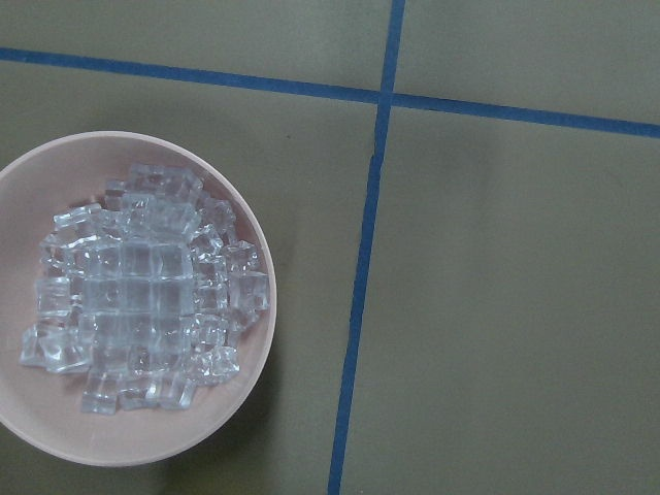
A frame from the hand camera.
depth at point [376, 231] ... 37.6 cm
point [490, 119] z distance from camera ... 37.1 cm
depth reading for point [244, 101] ... 37.6 cm
point [121, 114] z distance from camera ... 37.9 cm
sensor-to-point [492, 111] distance ... 37.1 cm
viewer distance to point [416, 211] ... 37.4 cm
3D distance between point [121, 114] and point [416, 211] ... 24.6 cm
